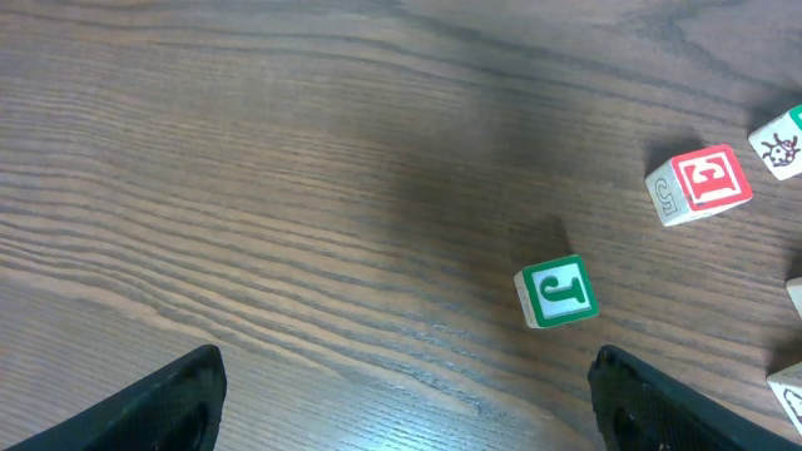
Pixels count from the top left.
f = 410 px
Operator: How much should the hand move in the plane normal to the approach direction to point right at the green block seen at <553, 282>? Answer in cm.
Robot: Move the gripper 7.3 centimeters to the right and 3.9 centimeters down.
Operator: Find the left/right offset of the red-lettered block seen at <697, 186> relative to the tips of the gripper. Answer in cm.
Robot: I'd say 14.5 centimeters to the right.
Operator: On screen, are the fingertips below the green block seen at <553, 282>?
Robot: Yes.
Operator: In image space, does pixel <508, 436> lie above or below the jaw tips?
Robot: In the picture, pixel <508, 436> is below the jaw tips.
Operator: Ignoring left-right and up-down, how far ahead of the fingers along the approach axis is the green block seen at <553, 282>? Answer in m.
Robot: Approximately 0.094 meters.
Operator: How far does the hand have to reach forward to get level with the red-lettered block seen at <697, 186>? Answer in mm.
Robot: Approx. 116 millimeters.
